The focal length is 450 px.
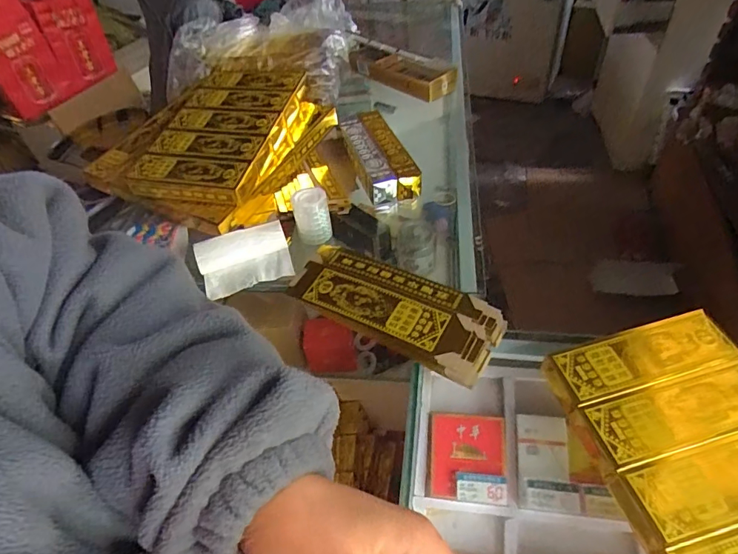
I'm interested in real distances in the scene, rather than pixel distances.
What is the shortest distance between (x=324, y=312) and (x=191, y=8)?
862 mm

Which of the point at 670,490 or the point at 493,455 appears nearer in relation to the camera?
the point at 670,490

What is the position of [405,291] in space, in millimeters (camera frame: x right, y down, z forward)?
(44, 18, 550)

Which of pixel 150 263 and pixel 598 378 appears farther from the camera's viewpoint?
pixel 598 378

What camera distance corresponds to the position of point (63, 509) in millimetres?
198

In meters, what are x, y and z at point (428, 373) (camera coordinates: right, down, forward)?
(0.071, 0.115, 0.540)

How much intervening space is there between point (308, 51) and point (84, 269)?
0.741 m

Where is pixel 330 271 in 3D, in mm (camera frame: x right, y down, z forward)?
(-50, -7, 585)

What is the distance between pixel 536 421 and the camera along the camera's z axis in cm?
49.8

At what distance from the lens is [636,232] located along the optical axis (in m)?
1.556

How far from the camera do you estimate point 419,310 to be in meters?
0.528

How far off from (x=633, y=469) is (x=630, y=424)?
0.136 ft

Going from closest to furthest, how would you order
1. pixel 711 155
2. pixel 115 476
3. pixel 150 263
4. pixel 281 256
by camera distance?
pixel 115 476 < pixel 150 263 < pixel 281 256 < pixel 711 155

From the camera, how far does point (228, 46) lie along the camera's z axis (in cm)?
90.0

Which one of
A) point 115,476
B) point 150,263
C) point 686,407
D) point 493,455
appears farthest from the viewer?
point 493,455

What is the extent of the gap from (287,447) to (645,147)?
74.32 inches

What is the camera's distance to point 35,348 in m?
0.245

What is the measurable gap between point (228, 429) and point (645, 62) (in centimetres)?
195.5

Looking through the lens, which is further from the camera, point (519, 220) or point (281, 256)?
point (519, 220)

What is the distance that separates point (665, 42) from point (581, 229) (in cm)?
63.9

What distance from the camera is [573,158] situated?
6.995 ft

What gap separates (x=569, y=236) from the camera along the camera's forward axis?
1621 millimetres

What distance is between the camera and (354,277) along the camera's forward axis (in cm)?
57.5
